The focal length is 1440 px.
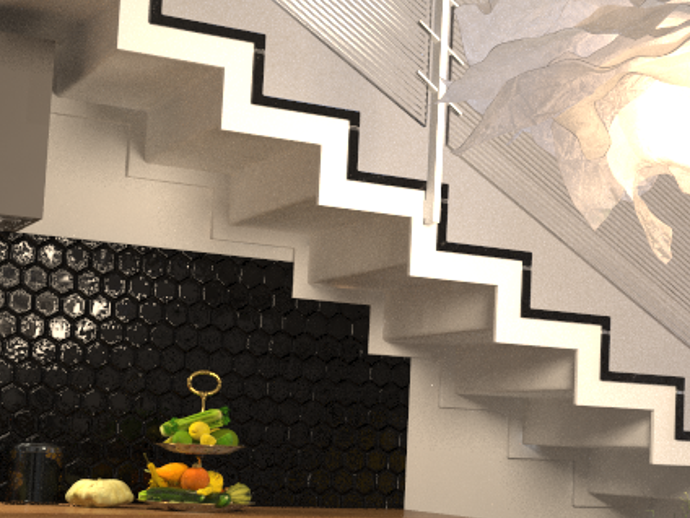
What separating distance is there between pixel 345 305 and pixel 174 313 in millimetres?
609

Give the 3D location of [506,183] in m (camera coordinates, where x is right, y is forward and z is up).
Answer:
(0.48, 4.23, 0.22)

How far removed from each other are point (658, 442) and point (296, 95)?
171 centimetres

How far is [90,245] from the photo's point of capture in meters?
4.65

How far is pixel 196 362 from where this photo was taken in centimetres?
476

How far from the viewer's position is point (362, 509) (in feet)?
16.1

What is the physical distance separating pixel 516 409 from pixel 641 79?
274 cm

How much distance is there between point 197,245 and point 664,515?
80.4 inches

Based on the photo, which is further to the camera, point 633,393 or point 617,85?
point 633,393

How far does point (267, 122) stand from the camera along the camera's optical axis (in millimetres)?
3993

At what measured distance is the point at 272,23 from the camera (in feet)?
16.4

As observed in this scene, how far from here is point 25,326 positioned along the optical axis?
14.9 ft

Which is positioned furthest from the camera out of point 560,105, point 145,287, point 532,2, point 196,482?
point 145,287

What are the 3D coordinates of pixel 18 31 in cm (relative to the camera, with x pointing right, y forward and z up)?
(-99, 456, 69)

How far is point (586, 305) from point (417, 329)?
0.93 meters

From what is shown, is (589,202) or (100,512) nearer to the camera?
(589,202)

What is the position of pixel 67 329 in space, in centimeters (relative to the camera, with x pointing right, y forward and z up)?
(-86, 460, -22)

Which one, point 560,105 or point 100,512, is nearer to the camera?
point 560,105

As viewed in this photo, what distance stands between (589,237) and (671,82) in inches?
78.3

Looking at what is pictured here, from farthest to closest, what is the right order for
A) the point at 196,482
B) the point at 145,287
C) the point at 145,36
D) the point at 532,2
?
1. the point at 145,287
2. the point at 196,482
3. the point at 145,36
4. the point at 532,2

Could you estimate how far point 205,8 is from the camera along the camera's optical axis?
16.1ft

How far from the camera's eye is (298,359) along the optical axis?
4912 millimetres

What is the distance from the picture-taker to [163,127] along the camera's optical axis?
459 centimetres
